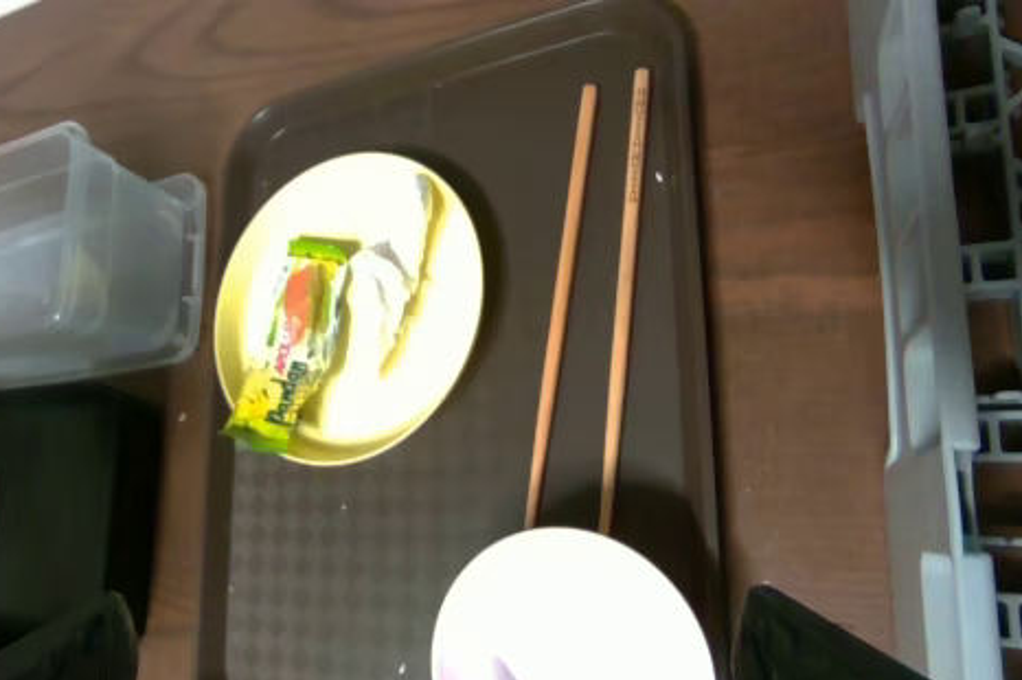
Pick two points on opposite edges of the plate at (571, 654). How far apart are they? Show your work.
Physical span ~ 11.7 cm
Edges: (433, 658), (709, 658)
Span in the image = 709 - 433 = 276 px
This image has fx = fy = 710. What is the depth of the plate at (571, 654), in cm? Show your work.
Depth = focal length * physical span / span in the image = 710 * 11.7 / 276 = 30.1 cm
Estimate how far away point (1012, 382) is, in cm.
26.9
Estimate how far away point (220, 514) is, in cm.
45.1
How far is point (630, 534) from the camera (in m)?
0.331
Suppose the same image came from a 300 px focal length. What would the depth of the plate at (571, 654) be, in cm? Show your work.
Depth = focal length * physical span / span in the image = 300 * 11.7 / 276 = 12.7 cm
